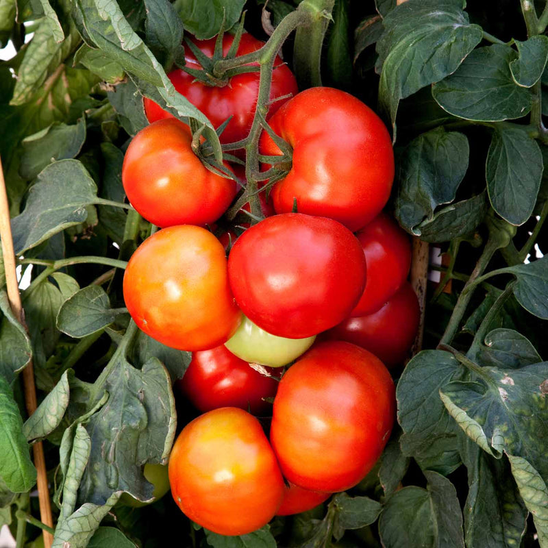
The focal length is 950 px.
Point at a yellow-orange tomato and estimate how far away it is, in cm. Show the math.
Location: (225, 472)
Endpoints: (205, 414), (246, 533)
Size in the image = √((246 - 205)² + (533 - 414)²) = 126 px
Actual size ≈ 7.2 cm
Distance = focal length · actual size / size in the image = 950 · 7.2 / 126 = 54.3 cm
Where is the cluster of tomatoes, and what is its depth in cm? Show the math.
Location: (273, 298)
Endpoints: (256, 41), (283, 514)
Size in the image = √((283 - 256)² + (514 - 41)²) = 474 px
Actual size ≈ 26.5 cm
Distance = focal length · actual size / size in the image = 950 · 26.5 / 474 = 53.1 cm
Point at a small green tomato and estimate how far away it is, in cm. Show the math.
Location: (266, 346)
Endpoints: (227, 340), (305, 351)
Size in the image = √((305 - 227)² + (351 - 340)²) = 79 px
Actual size ≈ 4.5 cm
Distance = focal length · actual size / size in the image = 950 · 4.5 / 79 = 54.1 cm
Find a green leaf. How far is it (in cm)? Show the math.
Location: (429, 410)
Endpoints: (425, 350), (431, 468)
Size in the image = √((431 - 425)² + (468 - 350)²) = 118 px
Actual size ≈ 6.7 cm
Distance = focal length · actual size / size in the image = 950 · 6.7 / 118 = 53.9 cm
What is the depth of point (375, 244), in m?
0.558
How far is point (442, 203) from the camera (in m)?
0.544
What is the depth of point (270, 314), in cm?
49.5
